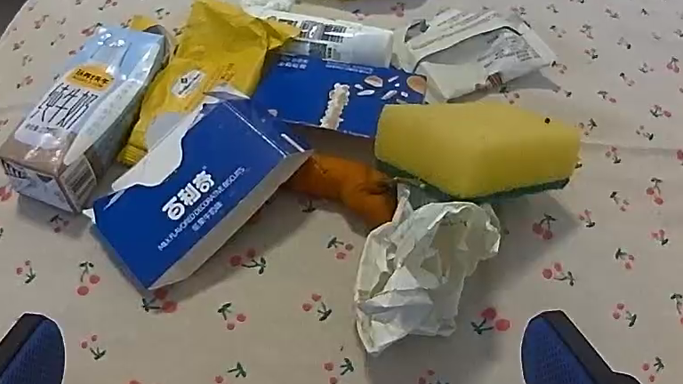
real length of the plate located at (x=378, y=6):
no plate visible
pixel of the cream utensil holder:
cream utensil holder not found
